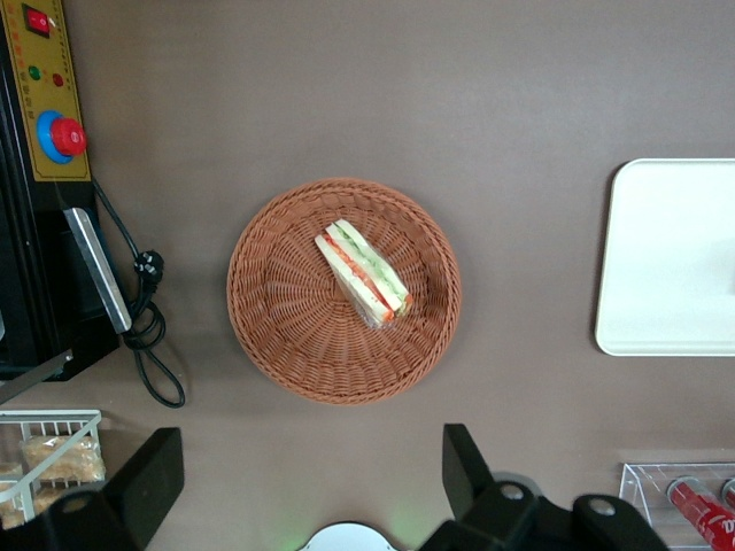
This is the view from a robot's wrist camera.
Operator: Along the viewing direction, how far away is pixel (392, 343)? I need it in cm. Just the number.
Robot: 61.7
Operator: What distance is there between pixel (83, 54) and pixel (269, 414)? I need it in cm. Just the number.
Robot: 53.7
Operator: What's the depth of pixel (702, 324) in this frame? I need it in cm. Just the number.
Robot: 61.3
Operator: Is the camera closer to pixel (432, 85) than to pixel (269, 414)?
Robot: Yes.
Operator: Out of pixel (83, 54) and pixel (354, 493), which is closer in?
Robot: pixel (83, 54)
